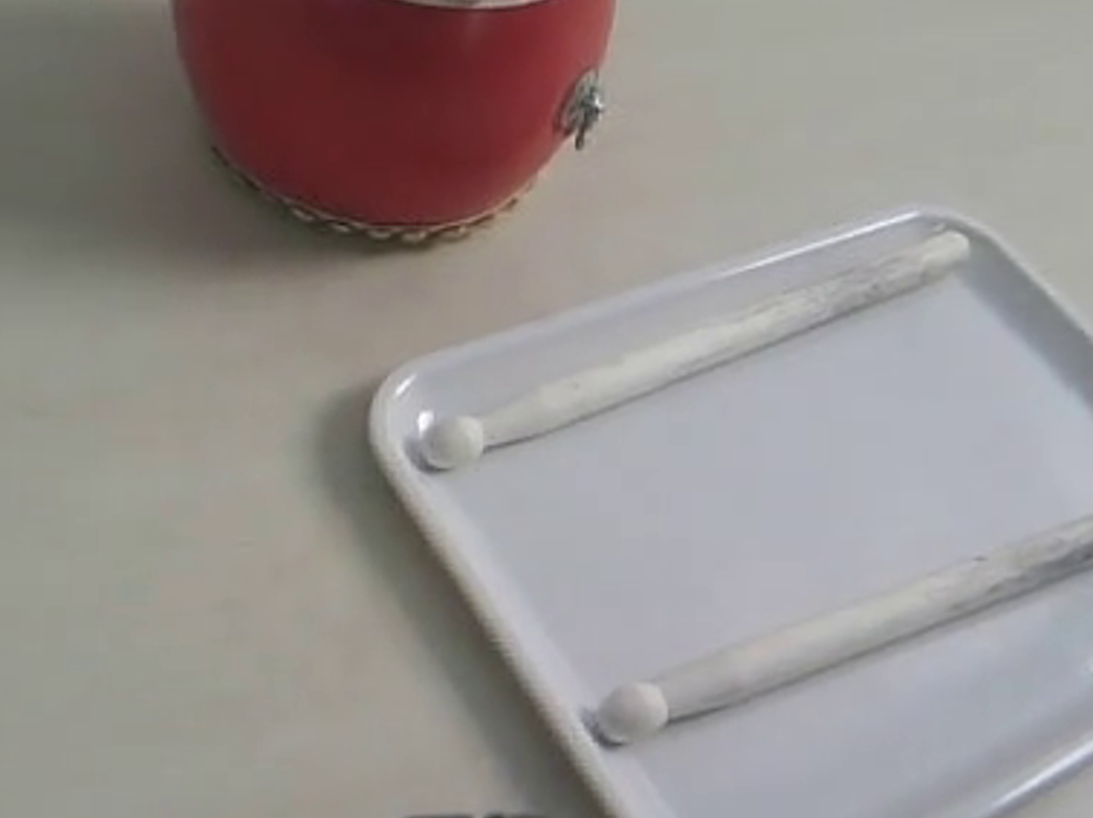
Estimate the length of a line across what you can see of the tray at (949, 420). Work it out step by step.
True size: about 20.0 cm
Edge pixels: (698, 272), (1019, 801)
Size in the image = sqrt((1019 - 698)^2 + (801 - 272)^2) = 619 px
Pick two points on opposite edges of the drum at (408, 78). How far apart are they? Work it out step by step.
True size: about 12.7 cm
Edge pixels: (189, 78), (597, 78)
Size in the image = 597 - 189 = 408 px
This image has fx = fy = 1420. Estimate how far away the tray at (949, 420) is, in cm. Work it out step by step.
Distance = focal length * true size / size in the image = 1420 * 20.0 / 619 = 45.9 cm
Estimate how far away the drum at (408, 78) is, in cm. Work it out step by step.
Distance = focal length * true size / size in the image = 1420 * 12.7 / 408 = 44.2 cm
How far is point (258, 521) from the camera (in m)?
0.395
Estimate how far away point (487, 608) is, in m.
0.382
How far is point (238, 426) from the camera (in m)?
0.413
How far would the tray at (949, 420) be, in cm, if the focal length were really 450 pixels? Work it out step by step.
Distance = focal length * true size / size in the image = 450 * 20.0 / 619 = 14.5 cm
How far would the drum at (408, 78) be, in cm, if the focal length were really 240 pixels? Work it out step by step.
Distance = focal length * true size / size in the image = 240 * 12.7 / 408 = 7.5 cm
